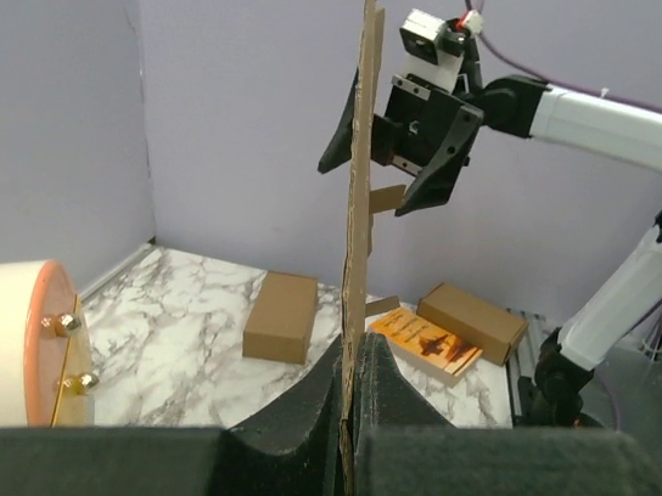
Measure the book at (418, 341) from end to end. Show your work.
Actual span ≈ 17.5 cm
Edge pixels: (379, 320), (467, 368)
Span in the image = √((467 - 379)² + (368 - 320)²) = 100 px
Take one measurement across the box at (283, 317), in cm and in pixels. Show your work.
Actual span ≈ 10.0 cm
Edge pixels: (251, 311), (313, 324)
Span in the image = √((313 - 251)² + (324 - 311)²) = 63 px
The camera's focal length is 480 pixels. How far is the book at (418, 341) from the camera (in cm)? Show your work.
Distance = focal length × actual span / span in the image = 480 × 17.5 / 100 = 84.0 cm
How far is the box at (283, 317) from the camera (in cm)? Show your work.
Distance = focal length × actual span / span in the image = 480 × 10.0 / 63 = 76.2 cm
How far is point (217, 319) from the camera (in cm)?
80.2
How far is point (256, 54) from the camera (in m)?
0.799
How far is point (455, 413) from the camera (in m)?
0.715
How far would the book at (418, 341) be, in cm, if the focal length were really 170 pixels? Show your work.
Distance = focal length × actual span / span in the image = 170 × 17.5 / 100 = 29.8 cm
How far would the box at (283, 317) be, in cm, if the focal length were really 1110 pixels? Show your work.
Distance = focal length × actual span / span in the image = 1110 × 10.0 / 63 = 176.2 cm
